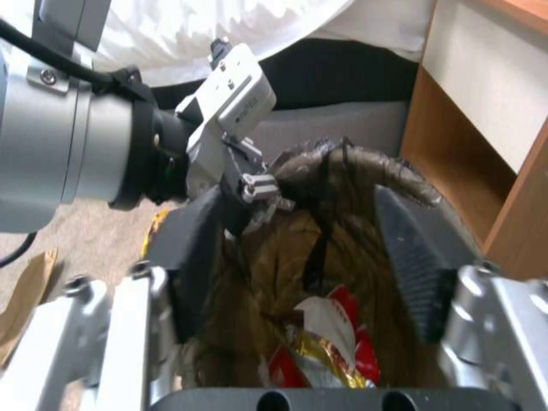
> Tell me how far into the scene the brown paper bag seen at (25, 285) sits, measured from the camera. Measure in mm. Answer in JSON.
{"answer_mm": 720}
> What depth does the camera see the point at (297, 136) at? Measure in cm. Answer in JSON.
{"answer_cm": 81.1}
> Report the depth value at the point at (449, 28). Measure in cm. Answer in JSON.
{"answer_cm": 59.8}
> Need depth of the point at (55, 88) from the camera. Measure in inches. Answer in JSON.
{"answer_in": 7.2}
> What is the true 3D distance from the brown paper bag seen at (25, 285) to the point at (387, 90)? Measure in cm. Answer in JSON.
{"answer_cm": 104.5}
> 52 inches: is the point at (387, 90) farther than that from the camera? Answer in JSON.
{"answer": false}
